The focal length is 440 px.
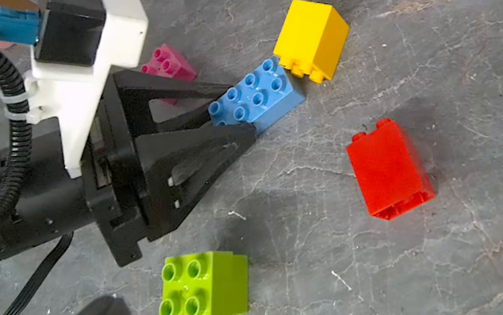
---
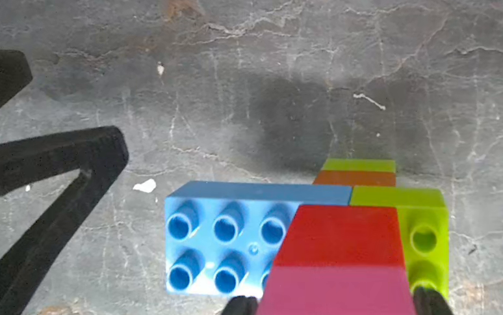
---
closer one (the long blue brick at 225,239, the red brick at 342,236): red brick
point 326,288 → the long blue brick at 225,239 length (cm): 6
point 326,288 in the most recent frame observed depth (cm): 10
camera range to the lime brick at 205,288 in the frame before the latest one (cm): 25
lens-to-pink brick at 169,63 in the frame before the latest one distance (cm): 36
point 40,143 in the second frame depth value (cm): 14
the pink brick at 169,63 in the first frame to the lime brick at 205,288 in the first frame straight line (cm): 17
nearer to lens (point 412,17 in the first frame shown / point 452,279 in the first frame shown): point 452,279 in the first frame shown
